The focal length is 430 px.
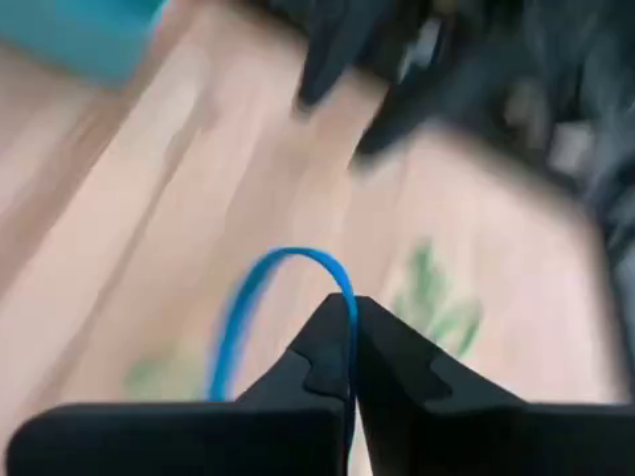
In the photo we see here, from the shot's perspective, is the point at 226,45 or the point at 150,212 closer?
the point at 150,212

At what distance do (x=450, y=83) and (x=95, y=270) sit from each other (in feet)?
0.721

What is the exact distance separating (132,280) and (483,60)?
22.4 centimetres

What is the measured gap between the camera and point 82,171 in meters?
0.276

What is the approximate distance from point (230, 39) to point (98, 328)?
292 mm

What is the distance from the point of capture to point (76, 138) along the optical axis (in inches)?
11.17

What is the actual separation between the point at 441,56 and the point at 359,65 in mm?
295

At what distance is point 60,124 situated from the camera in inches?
11.11

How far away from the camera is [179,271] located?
0.914 ft

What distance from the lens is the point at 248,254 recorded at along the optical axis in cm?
30.9

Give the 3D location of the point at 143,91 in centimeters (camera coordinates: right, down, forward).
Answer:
(-13.4, -11.3, 32.6)

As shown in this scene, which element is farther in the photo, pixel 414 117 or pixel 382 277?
pixel 382 277

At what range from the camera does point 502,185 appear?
521 mm

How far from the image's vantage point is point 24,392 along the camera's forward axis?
0.212 m

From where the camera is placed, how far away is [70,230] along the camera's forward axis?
256mm

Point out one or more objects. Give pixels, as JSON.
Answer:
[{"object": "blue rubber band", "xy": [278, 287]}]

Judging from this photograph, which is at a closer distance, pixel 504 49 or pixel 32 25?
pixel 504 49

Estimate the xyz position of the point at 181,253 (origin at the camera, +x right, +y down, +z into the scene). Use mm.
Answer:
(-91, 10, 285)
